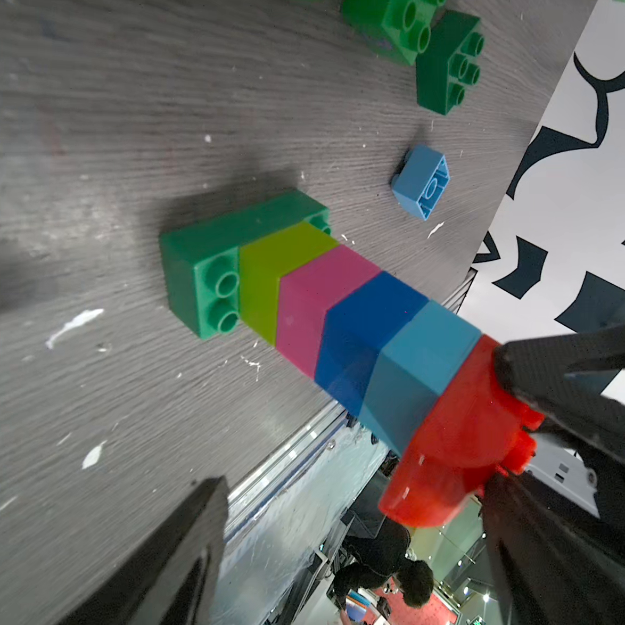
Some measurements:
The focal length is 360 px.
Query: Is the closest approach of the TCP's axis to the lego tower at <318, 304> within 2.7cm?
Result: No.
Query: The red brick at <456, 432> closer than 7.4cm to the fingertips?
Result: Yes.
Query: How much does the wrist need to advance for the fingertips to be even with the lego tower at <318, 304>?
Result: Roughly 3.1cm.
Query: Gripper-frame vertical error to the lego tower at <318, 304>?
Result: Up 3.9cm.
